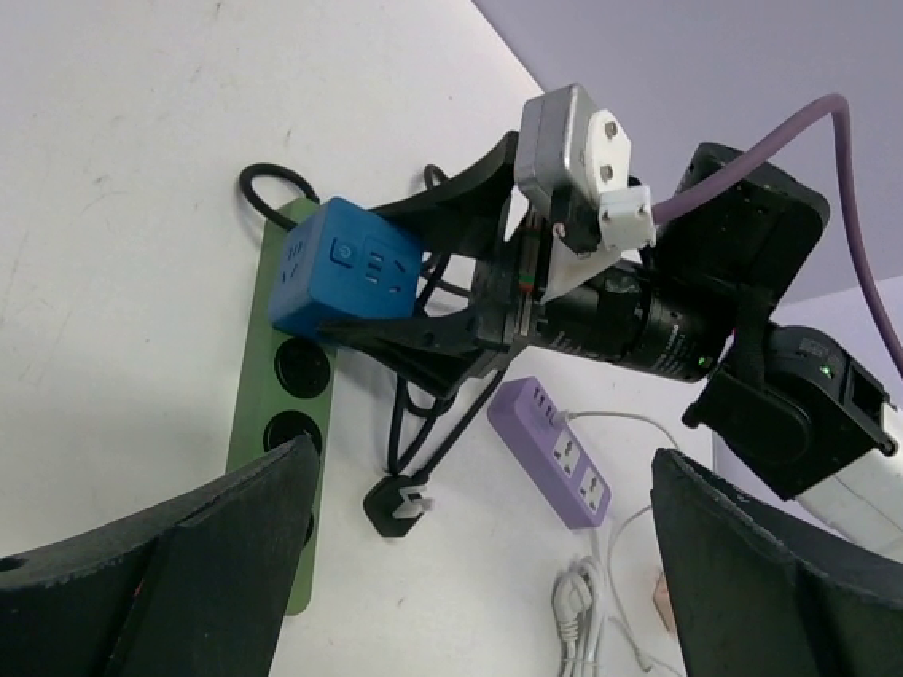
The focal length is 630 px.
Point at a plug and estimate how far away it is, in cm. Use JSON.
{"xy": [386, 507], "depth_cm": 41.3}
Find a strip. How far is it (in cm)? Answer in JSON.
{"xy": [274, 426], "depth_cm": 34.6}
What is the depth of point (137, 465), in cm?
31.4
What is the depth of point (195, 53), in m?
0.39
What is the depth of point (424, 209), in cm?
32.7
